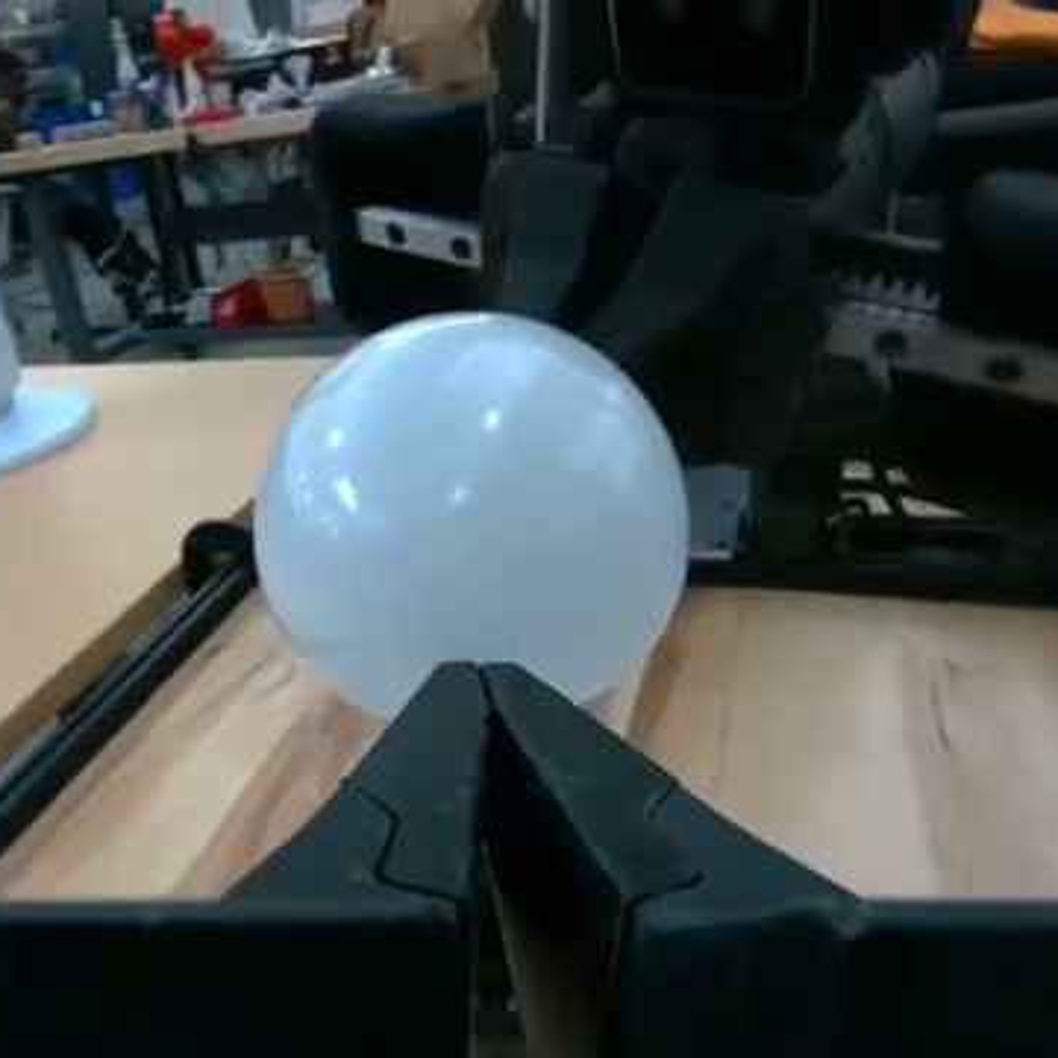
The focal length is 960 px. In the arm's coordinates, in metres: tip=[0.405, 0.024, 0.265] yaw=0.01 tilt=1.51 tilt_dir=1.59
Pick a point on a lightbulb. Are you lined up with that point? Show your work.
Lightbulb: pixel (474, 533)
Going straight down, the gripper lands: below the picture
Gap right in the picture ~ 0.002 m
Gap up in the picture ~ 0.010 m
Picture right, in the arm's axes = (cos(yaw), sin(yaw)) = (cos(0.01), sin(0.01)) = (1.000, 0.010)
Picture up, in the arm's axes = (-sin(yaw), cos(yaw)) = (-0.010, 1.000)
Move = gap right * picture right + gap up * picture up = 0.002 * (1.000, 0.010) + 0.010 * (-0.010, 1.000) = (0.002, 0.010) m
Goal = tip + move = (0.405, 0.024) + (0.002, 0.010) = (0.407, 0.034) m
Distance to move = sqrt(0.002**2 + 0.010**2) = 0.010 m
Lined up (within 0.02 m)? 0.010 < 0.02, so yes
